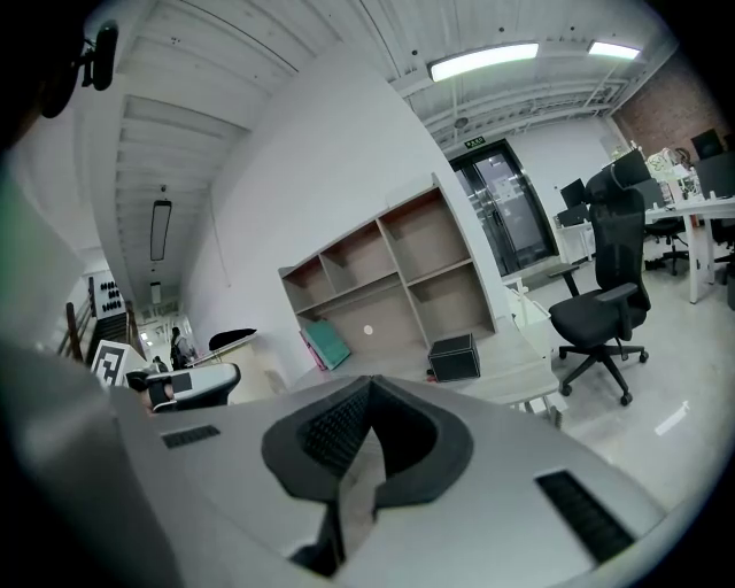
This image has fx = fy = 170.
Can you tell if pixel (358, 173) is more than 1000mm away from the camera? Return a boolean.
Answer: false
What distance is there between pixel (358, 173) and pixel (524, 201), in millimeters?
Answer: Around 3366mm.
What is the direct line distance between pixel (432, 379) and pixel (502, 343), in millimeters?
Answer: I'd say 245mm.
